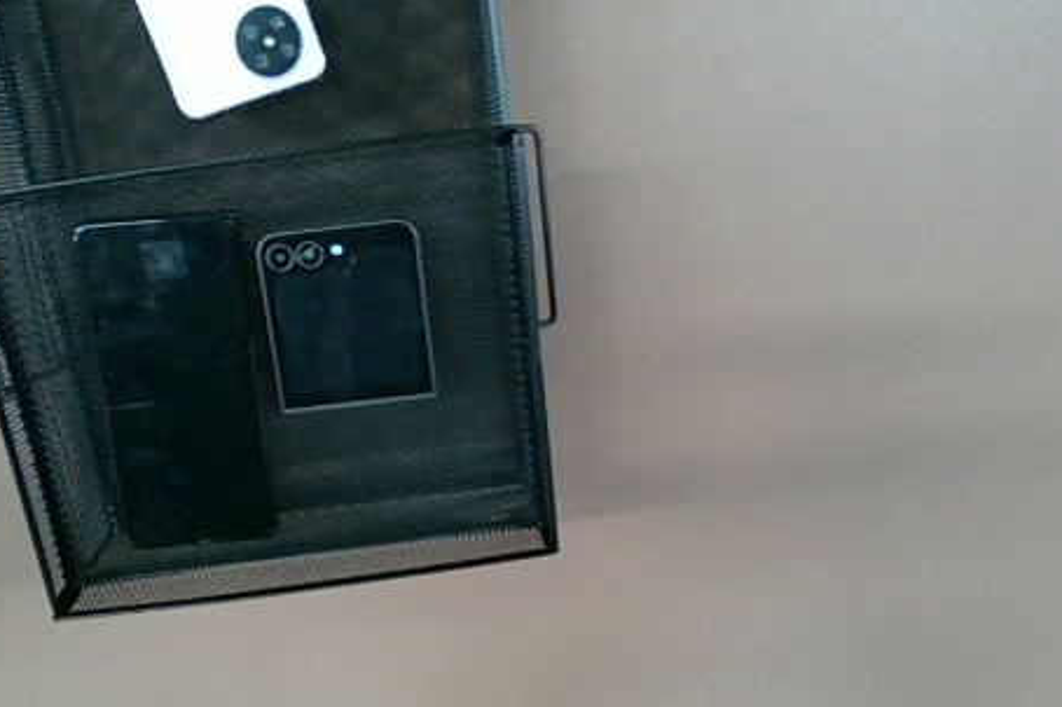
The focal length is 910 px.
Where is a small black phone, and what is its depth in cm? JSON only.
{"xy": [164, 279], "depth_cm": 40.4}
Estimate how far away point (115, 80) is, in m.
0.507
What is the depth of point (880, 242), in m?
0.557
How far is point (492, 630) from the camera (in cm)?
61.7
